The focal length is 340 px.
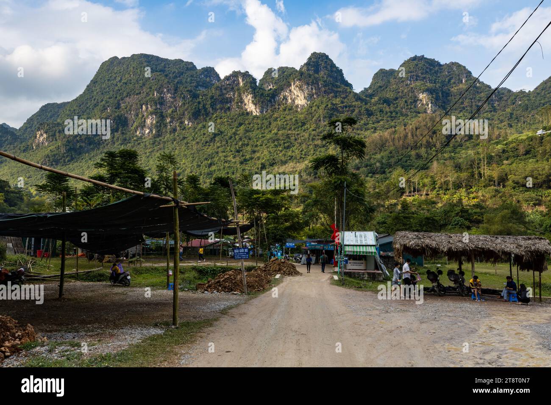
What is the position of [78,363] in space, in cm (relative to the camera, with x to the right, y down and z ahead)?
(-306, 250, 532)

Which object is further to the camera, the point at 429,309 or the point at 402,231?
the point at 402,231

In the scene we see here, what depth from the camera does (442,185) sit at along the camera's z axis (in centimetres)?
7444

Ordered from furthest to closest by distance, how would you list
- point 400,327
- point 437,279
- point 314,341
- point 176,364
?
point 437,279, point 400,327, point 314,341, point 176,364

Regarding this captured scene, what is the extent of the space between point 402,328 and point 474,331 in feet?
5.46

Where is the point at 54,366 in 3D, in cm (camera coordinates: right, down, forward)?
(-331, 246, 513)

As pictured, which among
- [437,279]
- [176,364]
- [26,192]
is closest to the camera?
[176,364]

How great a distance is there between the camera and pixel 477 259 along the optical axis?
49.4 ft

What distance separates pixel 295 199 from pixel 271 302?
180 ft

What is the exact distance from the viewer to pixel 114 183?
114 ft

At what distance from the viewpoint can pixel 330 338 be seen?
23.8 feet

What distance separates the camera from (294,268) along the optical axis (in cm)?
2294

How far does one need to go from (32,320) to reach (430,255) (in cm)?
1404

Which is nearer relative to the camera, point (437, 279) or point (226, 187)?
point (437, 279)

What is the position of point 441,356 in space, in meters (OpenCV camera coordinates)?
(2.95, 2.74, 6.07)

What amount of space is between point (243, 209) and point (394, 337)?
3623 cm

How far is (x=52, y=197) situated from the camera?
160ft

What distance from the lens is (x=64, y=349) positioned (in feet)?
20.2

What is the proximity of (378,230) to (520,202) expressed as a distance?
27875 mm

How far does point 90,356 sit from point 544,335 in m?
9.43

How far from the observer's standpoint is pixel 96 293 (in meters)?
13.7

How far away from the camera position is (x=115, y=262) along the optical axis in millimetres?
17344

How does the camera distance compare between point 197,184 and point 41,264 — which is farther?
point 197,184
